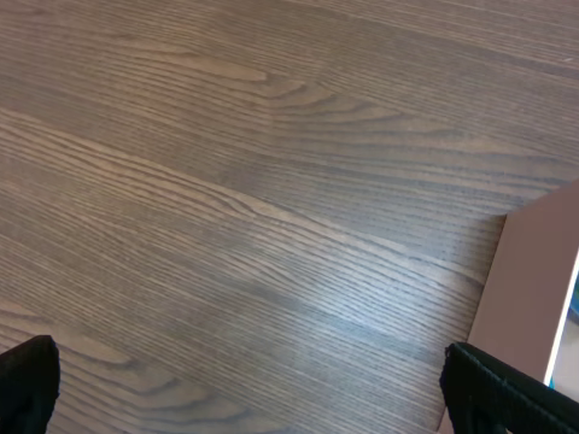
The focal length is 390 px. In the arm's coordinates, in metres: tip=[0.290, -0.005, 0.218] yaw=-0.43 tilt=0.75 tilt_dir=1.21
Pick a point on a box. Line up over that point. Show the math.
Box: at (520, 323)
Going straight down, the gripper lands at: (270, 342)
Offset right in the image ≈ 0.156 m
Offset up in the image ≈ 0.013 m
Image right, in the arm's axes = (cos(yaw), sin(yaw)) = (cos(-0.43), sin(-0.43)) = (0.909, -0.417)
Image up, in the arm's axes = (-sin(yaw), cos(yaw)) = (0.417, 0.909)
Move = offset right × image right + offset up × image up = 0.156 × (0.909, -0.417) + 0.013 × (0.417, 0.909) = (0.147, -0.053) m
New position = tip + move = (0.290, -0.005) + (0.147, -0.053) = (0.437, -0.058) m
Length of the move = √(0.147² + (-0.053)²) = 0.156 m
Lined up already (within 0.02 m)? 0.156 ≥ 0.02, so no
